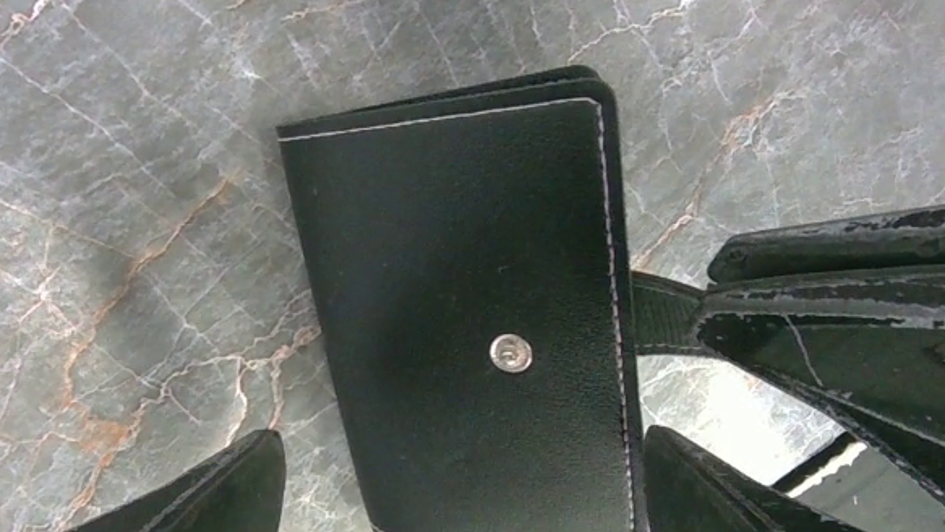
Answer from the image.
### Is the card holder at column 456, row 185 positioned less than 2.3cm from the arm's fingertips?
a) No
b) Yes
a

